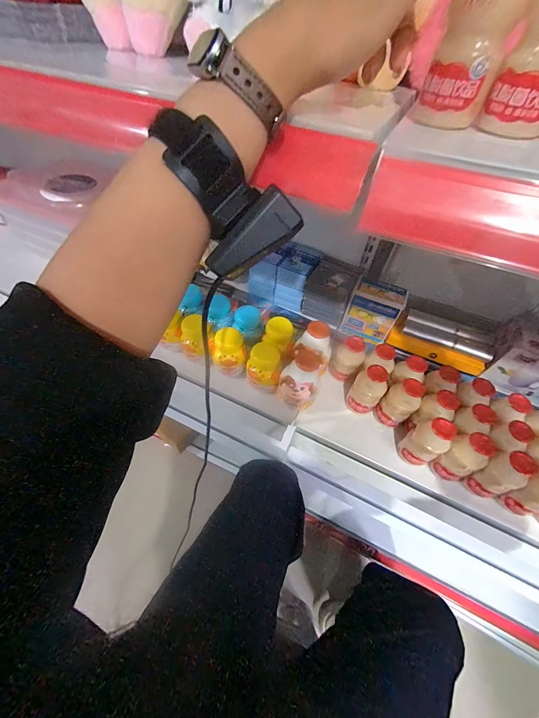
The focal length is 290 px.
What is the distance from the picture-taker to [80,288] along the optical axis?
0.586 feet

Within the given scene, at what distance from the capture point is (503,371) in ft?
1.589

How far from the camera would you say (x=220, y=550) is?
1.821ft

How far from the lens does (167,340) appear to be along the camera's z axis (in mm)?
485

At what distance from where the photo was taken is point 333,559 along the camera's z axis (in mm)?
947

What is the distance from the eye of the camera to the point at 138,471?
3.127ft

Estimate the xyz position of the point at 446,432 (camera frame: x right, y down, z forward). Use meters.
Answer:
(0.222, 0.093, 0.361)

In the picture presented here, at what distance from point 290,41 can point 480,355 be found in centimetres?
51.3

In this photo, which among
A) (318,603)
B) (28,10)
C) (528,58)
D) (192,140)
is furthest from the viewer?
(318,603)

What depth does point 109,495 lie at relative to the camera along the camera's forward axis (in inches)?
8.84

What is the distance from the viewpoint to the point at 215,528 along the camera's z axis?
0.573 m

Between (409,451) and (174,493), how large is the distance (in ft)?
2.898

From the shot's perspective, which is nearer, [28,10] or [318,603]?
[28,10]

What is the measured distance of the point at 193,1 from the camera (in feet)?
1.060

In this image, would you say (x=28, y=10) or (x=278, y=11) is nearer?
(x=278, y=11)

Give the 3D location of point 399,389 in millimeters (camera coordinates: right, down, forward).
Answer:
(184, 44, 406)

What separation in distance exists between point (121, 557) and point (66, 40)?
1.217 meters

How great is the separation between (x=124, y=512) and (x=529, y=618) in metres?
1.045

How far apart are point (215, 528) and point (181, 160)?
2.008 feet

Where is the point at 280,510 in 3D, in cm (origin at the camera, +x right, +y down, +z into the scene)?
(2.3, 32.3, 60.9)

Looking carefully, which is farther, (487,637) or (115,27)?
(487,637)

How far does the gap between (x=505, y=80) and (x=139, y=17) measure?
422mm

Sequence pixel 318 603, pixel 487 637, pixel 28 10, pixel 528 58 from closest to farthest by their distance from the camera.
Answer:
pixel 528 58, pixel 28 10, pixel 487 637, pixel 318 603
